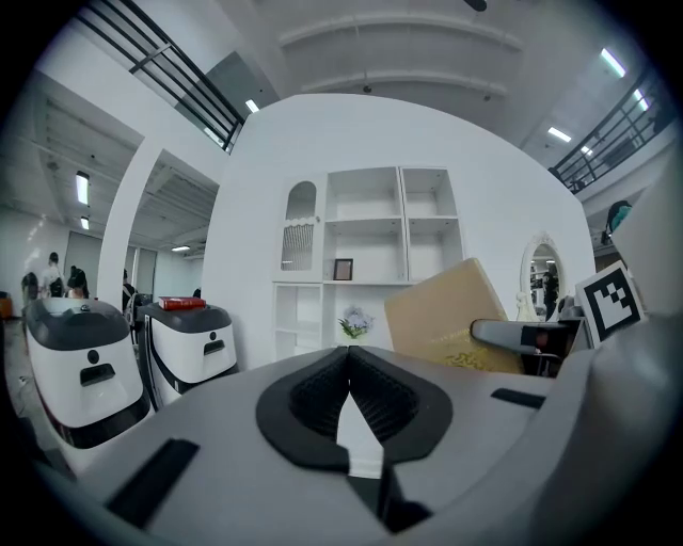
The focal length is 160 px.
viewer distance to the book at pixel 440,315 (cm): 19.2
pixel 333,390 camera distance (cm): 8.5
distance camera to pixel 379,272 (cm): 96.6
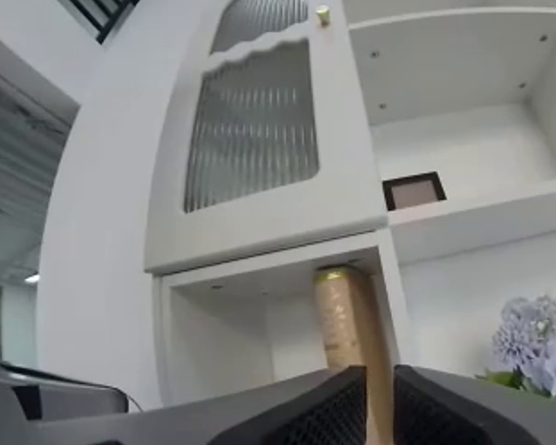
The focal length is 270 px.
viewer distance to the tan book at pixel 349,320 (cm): 27.9
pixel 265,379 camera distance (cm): 45.4
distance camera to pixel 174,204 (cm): 35.6
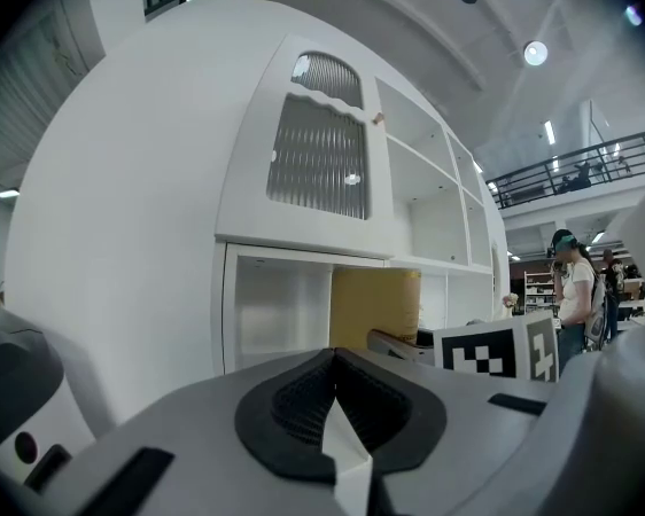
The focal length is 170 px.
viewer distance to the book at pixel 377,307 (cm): 23.2
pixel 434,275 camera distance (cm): 75.3
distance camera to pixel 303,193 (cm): 25.8
